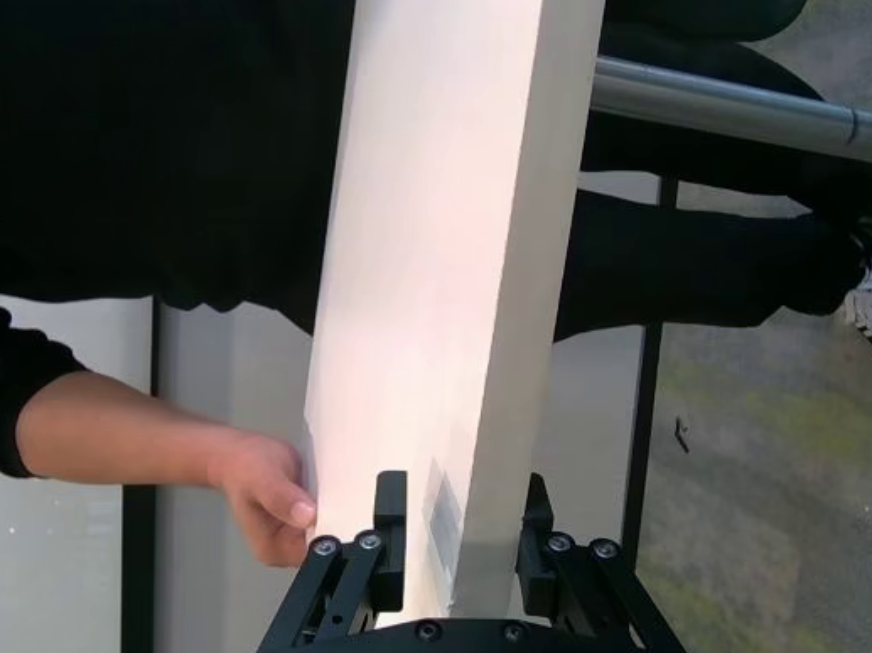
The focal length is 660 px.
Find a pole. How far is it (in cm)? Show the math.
Position in the image: (628, 90)
Edge pixels: (774, 143), (783, 95)
Size in the image = √((783 − 774)² + (143 − 95)²) = 49 px
Real size ≈ 2.7 cm
Distance from the camera = focal length × real size / size in the image = 660 × 2.7 / 49 = 36.4 cm
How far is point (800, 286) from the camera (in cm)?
79.2
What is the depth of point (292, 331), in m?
1.187
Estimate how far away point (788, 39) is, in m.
1.109
